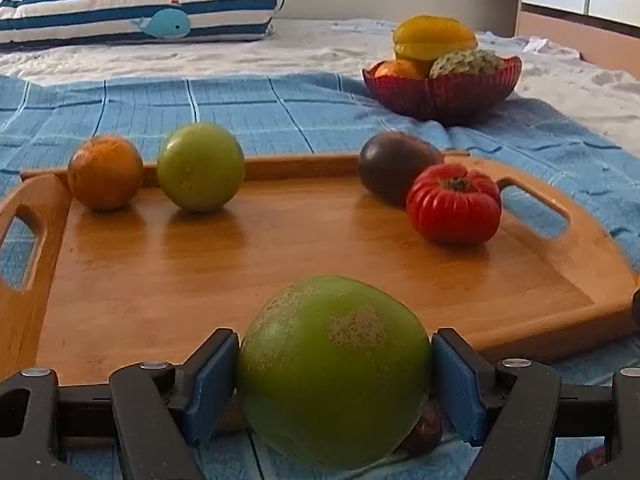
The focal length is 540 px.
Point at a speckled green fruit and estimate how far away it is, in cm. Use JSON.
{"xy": [334, 366], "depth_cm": 12.2}
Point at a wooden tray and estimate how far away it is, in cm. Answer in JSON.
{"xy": [137, 282], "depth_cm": 27.5}
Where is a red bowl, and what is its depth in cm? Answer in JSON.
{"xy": [450, 99], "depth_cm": 64.7}
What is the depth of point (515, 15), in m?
1.88
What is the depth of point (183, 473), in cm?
6.5
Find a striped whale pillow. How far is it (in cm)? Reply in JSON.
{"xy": [109, 4], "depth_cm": 105.2}
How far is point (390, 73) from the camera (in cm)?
68.5
